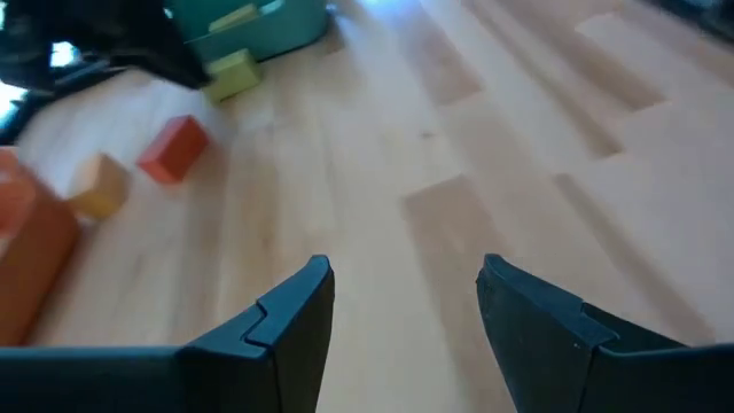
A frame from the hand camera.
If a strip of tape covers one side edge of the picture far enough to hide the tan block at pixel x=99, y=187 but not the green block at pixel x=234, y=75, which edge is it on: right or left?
Left.
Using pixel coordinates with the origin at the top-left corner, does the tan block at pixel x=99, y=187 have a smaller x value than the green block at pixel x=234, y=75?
Yes.
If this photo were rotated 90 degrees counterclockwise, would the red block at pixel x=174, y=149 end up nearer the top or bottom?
Bottom.
